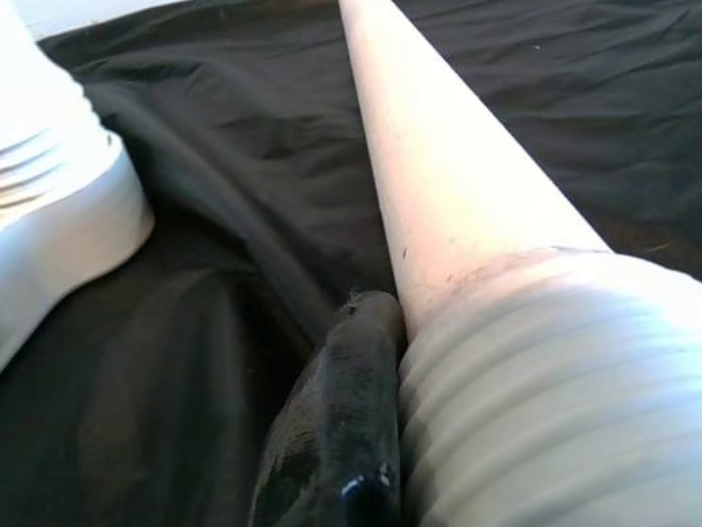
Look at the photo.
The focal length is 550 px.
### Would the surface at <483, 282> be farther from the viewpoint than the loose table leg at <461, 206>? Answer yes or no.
No.

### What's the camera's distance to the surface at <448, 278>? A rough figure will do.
Roughly 83 millimetres.

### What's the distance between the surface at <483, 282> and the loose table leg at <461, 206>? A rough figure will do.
Roughly 24 millimetres.

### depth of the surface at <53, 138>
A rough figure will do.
Roughly 173 millimetres.

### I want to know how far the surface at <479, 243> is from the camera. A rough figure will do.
Roughly 85 millimetres.

